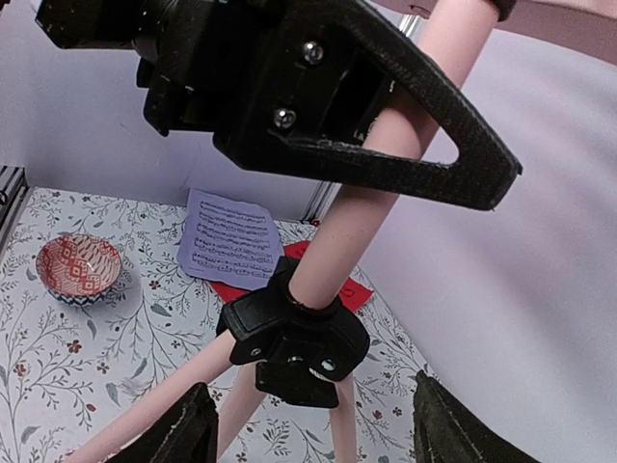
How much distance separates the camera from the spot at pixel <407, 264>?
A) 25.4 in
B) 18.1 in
A
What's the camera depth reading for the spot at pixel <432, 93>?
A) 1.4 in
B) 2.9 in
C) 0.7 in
B
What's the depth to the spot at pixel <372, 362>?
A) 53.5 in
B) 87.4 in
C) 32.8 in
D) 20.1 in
D
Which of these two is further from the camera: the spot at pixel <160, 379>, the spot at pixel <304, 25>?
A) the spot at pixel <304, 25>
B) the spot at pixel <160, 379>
B
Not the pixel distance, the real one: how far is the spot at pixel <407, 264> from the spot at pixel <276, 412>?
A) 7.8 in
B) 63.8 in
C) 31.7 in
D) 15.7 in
D
